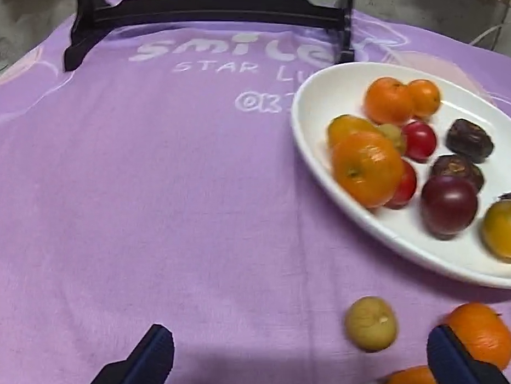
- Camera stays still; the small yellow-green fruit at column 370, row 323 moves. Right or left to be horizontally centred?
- left
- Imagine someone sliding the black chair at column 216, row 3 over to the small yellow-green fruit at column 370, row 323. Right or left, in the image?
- right
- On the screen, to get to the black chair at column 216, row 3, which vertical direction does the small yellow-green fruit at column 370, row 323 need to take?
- up
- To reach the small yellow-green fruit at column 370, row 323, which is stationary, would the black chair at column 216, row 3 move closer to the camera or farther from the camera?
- closer
